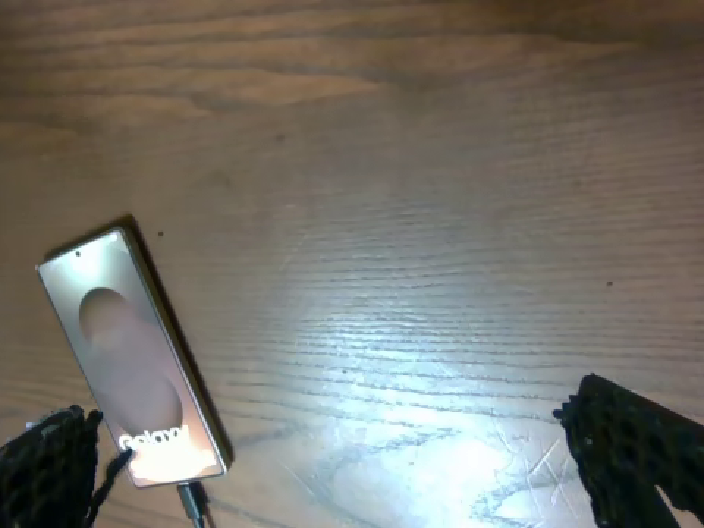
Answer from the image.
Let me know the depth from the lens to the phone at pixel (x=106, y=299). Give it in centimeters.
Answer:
About 29 centimeters
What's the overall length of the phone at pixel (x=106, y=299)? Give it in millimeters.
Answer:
About 160 millimeters
